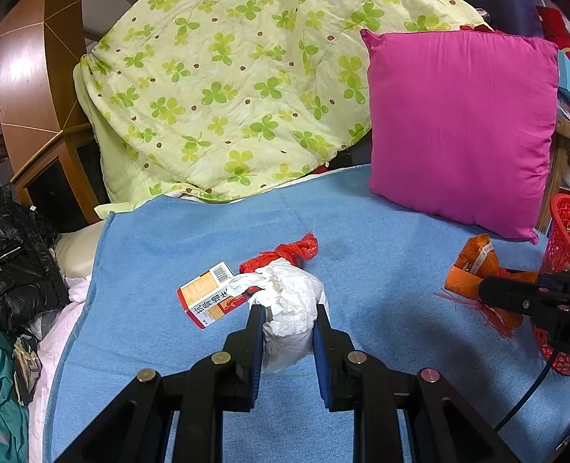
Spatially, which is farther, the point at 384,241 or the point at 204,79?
the point at 204,79

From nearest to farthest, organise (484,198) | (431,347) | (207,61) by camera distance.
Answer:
(431,347) → (484,198) → (207,61)

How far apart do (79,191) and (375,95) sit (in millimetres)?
997

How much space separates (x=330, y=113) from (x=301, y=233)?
53.1cm

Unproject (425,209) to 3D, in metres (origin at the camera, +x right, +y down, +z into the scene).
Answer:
(0.263, -0.045, 0.405)

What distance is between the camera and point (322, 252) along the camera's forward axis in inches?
15.05

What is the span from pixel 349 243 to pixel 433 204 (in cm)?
17.8

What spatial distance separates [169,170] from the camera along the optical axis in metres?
0.745

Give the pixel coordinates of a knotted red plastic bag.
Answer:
(285, 252)

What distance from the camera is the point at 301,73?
729 mm

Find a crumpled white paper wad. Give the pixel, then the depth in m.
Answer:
[288, 307], 0.103 m

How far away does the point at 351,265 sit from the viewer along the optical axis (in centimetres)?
34.3

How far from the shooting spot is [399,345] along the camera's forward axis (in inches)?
8.73

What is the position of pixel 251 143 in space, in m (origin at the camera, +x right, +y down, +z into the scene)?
(-0.115, -0.303, 0.795)

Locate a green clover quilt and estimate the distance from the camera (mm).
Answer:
(221,88), 774 mm

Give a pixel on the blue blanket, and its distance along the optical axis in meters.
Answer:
(384, 254), 0.342 meters

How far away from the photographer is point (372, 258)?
13.48 inches

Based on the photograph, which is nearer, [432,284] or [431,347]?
[431,347]

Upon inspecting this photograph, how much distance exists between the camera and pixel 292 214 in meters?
0.496

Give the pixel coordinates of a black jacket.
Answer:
(6, 254)

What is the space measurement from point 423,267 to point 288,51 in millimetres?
850

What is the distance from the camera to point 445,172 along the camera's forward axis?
32.8 centimetres

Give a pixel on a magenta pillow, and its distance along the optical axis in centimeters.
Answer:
[460, 128], 27.8 centimeters
